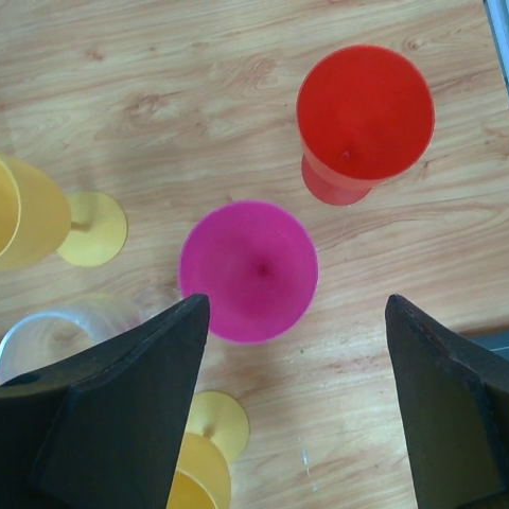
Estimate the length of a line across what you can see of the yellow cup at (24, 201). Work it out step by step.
Actual span ≈ 6.6 cm
Edge pixels: (24, 162), (24, 265)
Apparent span = 265 − 162 = 103 px
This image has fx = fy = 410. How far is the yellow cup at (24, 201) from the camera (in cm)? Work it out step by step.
Distance from the camera = focal length × actual span / apparent span = 410 × 6.6 / 103 = 26.3 cm
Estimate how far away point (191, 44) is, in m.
0.409
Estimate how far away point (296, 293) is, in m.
0.252
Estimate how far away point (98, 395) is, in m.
0.073
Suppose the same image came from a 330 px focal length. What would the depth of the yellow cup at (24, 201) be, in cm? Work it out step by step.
Distance from the camera = focal length × actual span / apparent span = 330 × 6.6 / 103 = 21.1 cm
